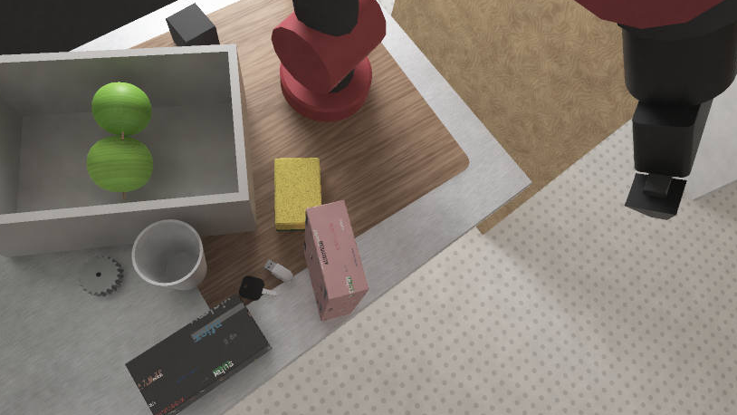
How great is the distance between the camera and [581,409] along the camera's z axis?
1.371 metres

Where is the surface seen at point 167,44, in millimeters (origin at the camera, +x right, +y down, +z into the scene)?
(-290, -235, 731)

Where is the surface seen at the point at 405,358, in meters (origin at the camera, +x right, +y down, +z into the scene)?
(0.098, 0.403, 1.353)

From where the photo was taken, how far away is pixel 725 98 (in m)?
1.393

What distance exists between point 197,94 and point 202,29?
91 mm

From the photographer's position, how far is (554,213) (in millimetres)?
1549

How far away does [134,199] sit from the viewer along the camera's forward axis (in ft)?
2.131

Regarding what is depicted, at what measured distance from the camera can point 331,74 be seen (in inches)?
23.77

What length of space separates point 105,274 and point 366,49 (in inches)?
16.47

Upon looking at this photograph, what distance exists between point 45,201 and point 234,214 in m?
0.257

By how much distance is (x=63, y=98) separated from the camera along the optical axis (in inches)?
25.27

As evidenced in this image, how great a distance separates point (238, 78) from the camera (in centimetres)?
59.4

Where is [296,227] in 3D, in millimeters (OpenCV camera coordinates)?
(-93, 26, 654)

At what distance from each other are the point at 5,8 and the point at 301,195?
2.273 feet

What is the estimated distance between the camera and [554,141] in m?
1.014

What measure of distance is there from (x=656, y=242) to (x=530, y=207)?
40.8 cm

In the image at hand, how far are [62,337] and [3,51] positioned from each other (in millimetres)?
669

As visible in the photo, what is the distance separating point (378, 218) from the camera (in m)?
0.688

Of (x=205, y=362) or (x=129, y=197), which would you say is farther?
(x=129, y=197)
